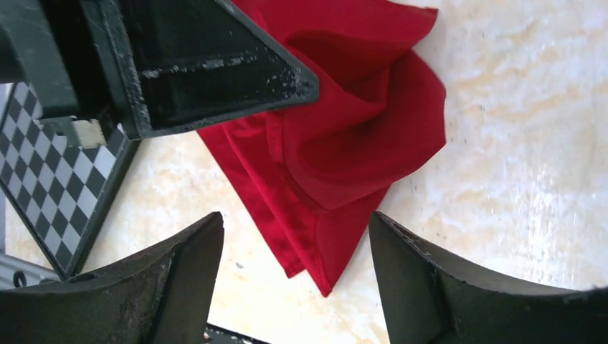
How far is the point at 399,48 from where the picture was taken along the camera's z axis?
0.752ft

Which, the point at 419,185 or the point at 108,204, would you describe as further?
the point at 108,204

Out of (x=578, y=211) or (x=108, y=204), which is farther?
(x=108, y=204)

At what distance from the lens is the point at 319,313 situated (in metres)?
0.31

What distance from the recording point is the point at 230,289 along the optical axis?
0.36m

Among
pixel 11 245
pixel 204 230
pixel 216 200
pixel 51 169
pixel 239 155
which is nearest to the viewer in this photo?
pixel 204 230

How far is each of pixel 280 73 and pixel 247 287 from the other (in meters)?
0.27

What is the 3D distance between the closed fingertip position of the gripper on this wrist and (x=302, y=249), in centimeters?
16.2

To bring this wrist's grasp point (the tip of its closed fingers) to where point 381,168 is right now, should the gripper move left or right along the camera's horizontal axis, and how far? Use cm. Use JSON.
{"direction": "right", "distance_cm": 5.8}

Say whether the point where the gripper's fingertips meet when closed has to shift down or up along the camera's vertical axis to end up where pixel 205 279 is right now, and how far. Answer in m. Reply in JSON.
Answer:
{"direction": "down", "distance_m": 0.020}

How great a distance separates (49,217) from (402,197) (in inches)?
21.03

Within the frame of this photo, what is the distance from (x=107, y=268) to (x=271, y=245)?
9.92 inches

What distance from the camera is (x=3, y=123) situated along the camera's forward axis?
543 millimetres

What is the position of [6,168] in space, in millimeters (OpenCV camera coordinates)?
(-526, -10, 542)

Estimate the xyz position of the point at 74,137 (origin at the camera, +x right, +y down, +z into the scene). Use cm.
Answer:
(-7.2, -1.2, 9.6)

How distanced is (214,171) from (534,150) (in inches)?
12.19

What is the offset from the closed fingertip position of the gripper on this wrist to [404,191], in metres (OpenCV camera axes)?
(0.092, -0.005, 0.123)

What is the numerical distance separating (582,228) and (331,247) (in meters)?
0.19

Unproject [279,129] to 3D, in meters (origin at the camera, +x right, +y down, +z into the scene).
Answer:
(-0.012, -0.022, 0.155)

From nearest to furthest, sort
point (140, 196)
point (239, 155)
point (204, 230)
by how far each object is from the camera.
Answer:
point (204, 230) < point (239, 155) < point (140, 196)

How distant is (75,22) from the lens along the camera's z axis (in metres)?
0.10

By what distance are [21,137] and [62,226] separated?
0.18 meters

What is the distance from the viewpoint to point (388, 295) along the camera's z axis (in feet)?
0.38

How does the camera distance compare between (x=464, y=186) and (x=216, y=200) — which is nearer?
(x=464, y=186)

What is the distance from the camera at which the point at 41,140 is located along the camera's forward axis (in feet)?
1.61

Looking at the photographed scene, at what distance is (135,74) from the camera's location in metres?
0.11

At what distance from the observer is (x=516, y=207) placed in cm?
23.6
